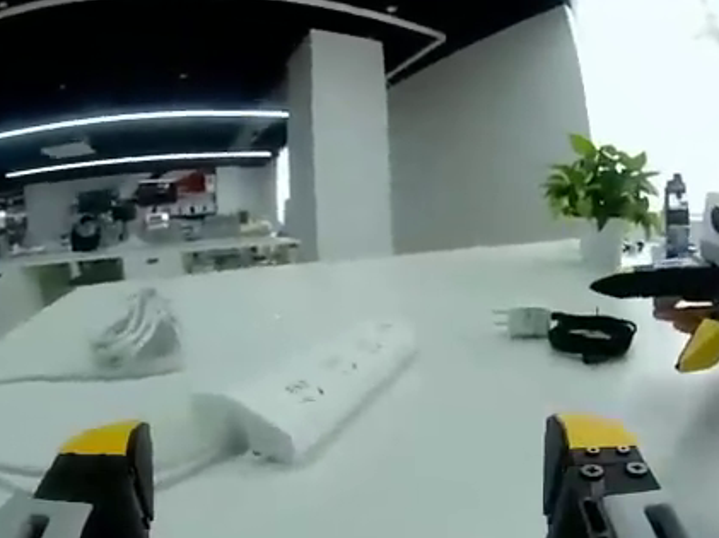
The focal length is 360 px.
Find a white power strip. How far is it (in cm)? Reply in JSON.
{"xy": [291, 409], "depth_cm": 19.6}
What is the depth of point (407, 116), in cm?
368.4
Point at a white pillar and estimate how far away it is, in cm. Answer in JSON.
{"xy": [335, 84], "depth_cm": 289.5}
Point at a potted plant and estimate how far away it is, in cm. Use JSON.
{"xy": [605, 187], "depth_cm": 75.1}
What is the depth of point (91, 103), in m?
3.60
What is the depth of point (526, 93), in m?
2.34
